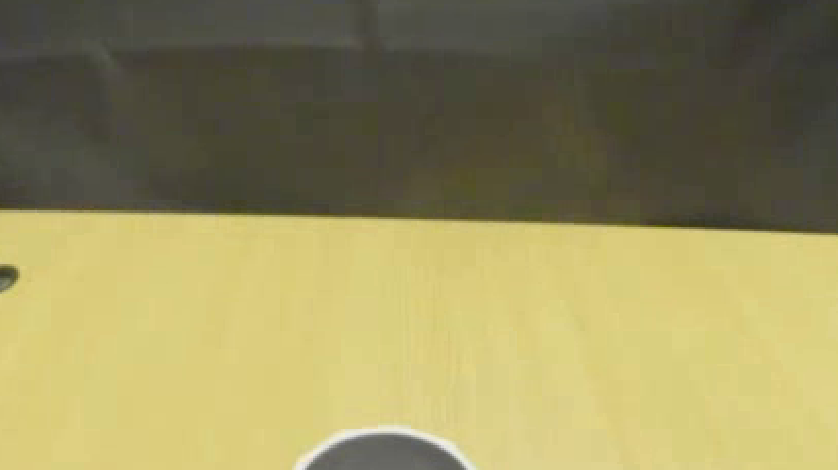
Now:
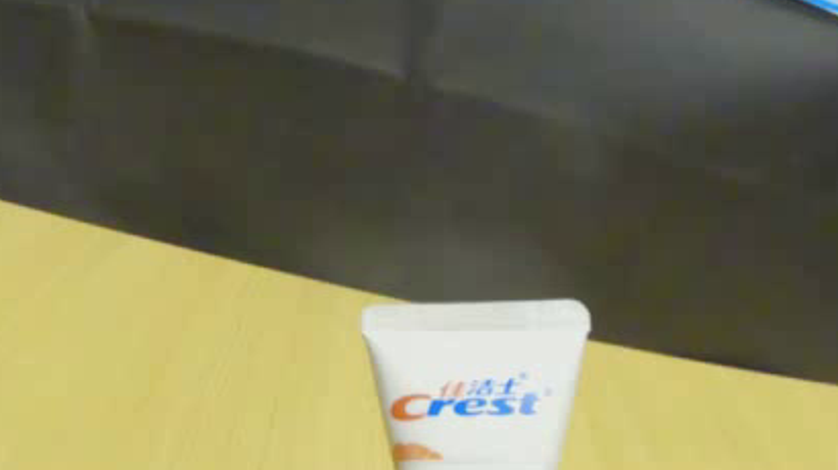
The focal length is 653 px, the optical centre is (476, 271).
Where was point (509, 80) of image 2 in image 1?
[445, 32]
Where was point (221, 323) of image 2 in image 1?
[269, 259]
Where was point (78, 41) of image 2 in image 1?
[109, 77]
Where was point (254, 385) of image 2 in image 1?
[296, 293]
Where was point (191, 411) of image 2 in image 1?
[252, 317]
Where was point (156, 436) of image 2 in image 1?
[229, 336]
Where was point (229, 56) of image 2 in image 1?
[228, 62]
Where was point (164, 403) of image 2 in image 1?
[232, 315]
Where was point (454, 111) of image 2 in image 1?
[410, 65]
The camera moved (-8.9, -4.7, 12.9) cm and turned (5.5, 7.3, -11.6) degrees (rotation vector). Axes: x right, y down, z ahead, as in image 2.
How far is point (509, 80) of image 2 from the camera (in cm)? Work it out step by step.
Same point in image 1: (445, 32)
Lens distortion: too large to triangulate
Depth by eye ≈ 51.0 cm
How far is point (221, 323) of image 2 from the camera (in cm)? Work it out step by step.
Same point in image 1: (269, 259)
Lens distortion: too large to triangulate
Depth by eye ≈ 43.9 cm
